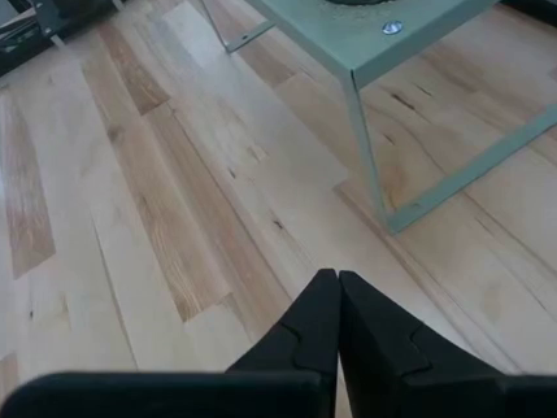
Query: The spot at <149, 321> — depth? Roughly is fine.
Result: Approx. 33 cm.
Query: From where this photo was taken, how far away is the spot at <214, 17>? Roughly is fine.
Result: Approx. 55 cm.
Query: How far is the spot at <121, 156> from me, looking through this camera? Roughly is fine.
Result: Approx. 45 cm.
Query: Estimate the real-world distance between the spot at <149, 321> and the spot at <307, 327>. Roughly is fine.
Result: Approx. 28 cm.
Query: Measure the spot at <48, 165> to the spot at <214, 17>, straight line. Roughly is fine.
Result: Approx. 27 cm.
Query: Which is the closer of the two, the spot at <307, 327> or the spot at <292, 253>?
Result: The spot at <307, 327>.
